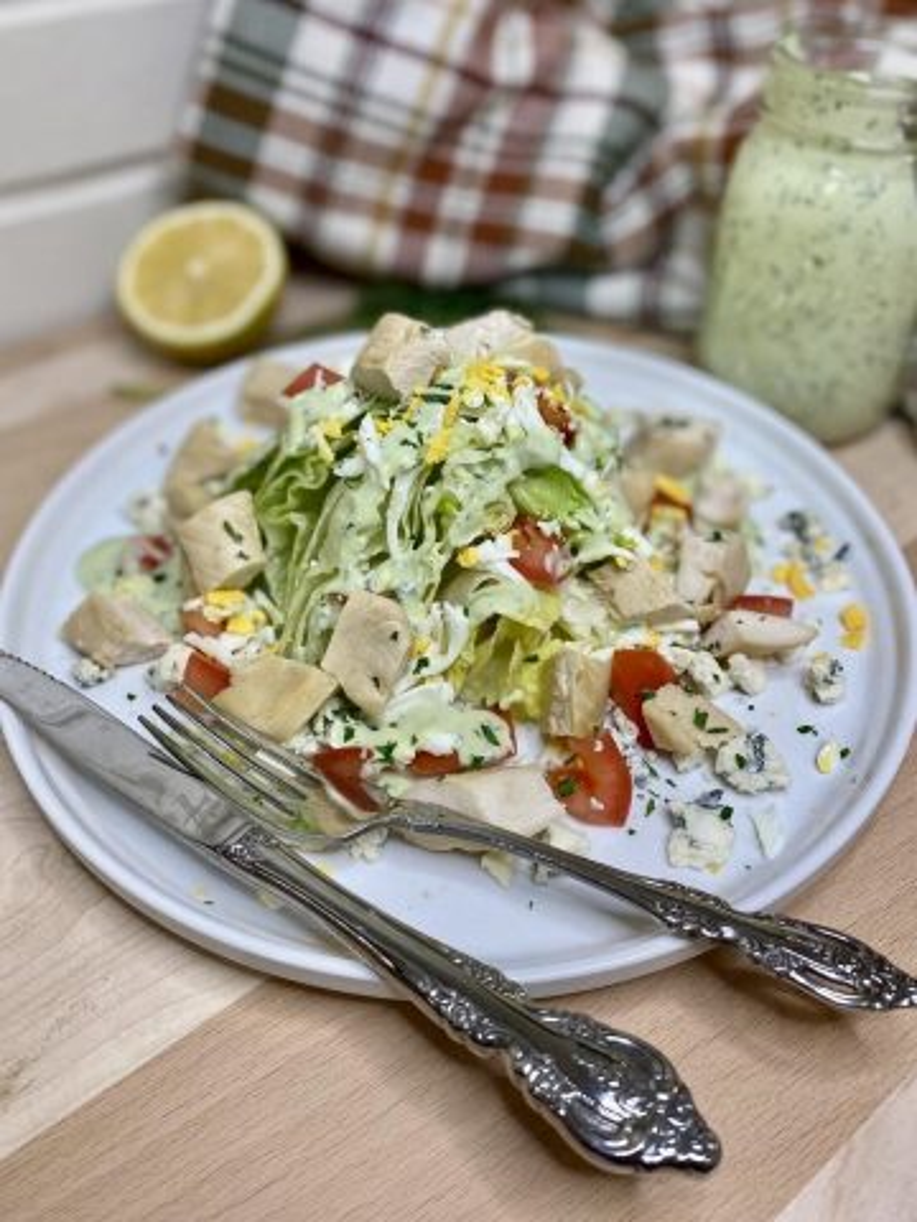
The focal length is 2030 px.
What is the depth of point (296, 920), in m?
0.509
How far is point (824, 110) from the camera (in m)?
0.638
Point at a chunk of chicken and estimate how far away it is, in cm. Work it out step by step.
Location: (495, 798)
Opposite edges: (408, 787), (561, 808)
Span in pixels = √((561 − 408)² + (808 − 787)²) = 154 px
Real span ≈ 4.0 cm
Distance from the camera = focal length × real span / span in pixels = 2030 × 4.0 / 154 = 52.7 cm
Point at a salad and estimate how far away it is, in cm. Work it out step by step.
Location: (475, 586)
Opposite edges: (92, 548), (841, 670)
Span in pixels = √((841 − 92)² + (670 − 548)²) = 759 px
Real span ≈ 21.2 cm
Distance from the camera = focal length × real span / span in pixels = 2030 × 21.2 / 759 = 56.7 cm
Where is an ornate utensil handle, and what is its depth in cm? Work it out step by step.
Location: (503, 1022)
Opposite edges: (233, 838), (711, 1164)
Span in pixels = √((711 − 233)² + (1164 − 838)²) = 579 px
Real span ≈ 13.2 cm
Distance from the camera = focal length × real span / span in pixels = 2030 × 13.2 / 579 = 46.3 cm
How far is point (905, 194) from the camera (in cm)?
64.3
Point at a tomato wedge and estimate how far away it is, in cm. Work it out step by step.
Location: (594, 780)
Opposite edges: (579, 739), (610, 826)
Span in pixels = √((610 − 579)² + (826 − 739)²) = 92 px
Real span ≈ 2.4 cm
Distance from the camera = focal length × real span / span in pixels = 2030 × 2.4 / 92 = 53.0 cm
